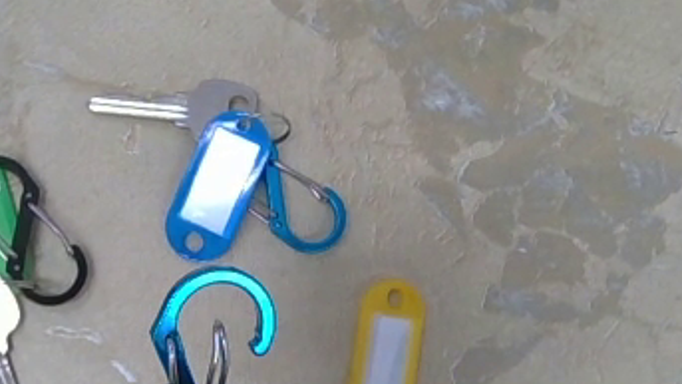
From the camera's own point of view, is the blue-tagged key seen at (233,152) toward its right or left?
Left.
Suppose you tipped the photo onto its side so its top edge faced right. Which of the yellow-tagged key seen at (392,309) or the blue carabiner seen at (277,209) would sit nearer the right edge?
The blue carabiner.
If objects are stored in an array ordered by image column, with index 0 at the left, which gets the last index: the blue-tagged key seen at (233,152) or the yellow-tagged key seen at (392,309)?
The yellow-tagged key.
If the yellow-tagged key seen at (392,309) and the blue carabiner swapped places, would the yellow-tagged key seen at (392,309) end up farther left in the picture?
Yes.
